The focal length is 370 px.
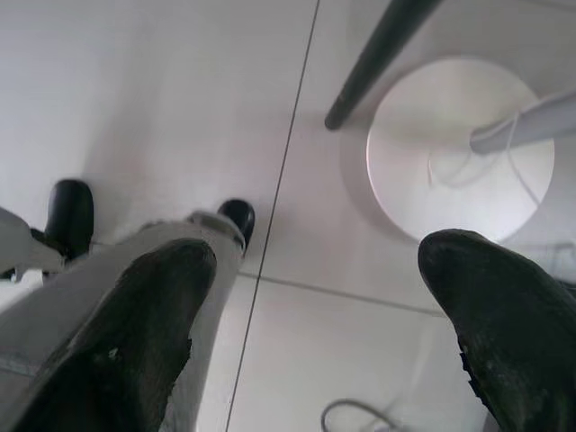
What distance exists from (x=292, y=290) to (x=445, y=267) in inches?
22.86

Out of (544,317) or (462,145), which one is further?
(462,145)

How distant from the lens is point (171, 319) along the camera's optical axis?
7.9 cm

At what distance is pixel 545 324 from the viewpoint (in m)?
0.062

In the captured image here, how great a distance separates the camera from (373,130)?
0.598 m

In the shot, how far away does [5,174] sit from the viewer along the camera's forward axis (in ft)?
1.966

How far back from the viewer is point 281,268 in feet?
2.079

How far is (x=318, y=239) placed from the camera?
2.089ft

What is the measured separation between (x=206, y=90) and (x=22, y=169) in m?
0.332

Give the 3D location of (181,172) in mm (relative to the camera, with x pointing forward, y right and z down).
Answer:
(619, -182, -68)

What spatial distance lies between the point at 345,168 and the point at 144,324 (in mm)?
592

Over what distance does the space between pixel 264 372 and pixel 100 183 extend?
43.5 centimetres

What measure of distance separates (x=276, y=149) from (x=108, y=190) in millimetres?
292

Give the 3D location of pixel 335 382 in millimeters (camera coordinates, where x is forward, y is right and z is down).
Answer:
(663, 86, 311)

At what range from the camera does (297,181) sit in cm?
63.5

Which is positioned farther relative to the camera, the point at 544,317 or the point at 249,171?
the point at 249,171

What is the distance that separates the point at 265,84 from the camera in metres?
0.628

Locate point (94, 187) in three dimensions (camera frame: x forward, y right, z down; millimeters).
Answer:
(610, -326, -41)

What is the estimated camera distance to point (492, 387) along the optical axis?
72 millimetres

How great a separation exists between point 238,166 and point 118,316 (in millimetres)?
572

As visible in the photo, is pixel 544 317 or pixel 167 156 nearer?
pixel 544 317
